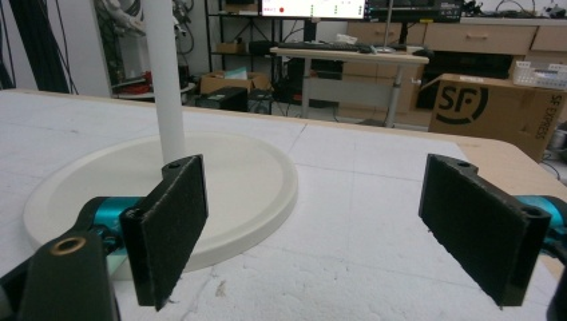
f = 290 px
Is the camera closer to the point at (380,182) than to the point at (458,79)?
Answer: Yes.
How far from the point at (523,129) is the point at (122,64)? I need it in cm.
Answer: 317
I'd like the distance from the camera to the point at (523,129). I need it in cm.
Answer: 138
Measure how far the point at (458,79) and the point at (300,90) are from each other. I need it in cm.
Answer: 150
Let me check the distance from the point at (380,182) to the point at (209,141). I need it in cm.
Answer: 19
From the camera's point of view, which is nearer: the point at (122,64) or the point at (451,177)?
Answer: point at (451,177)
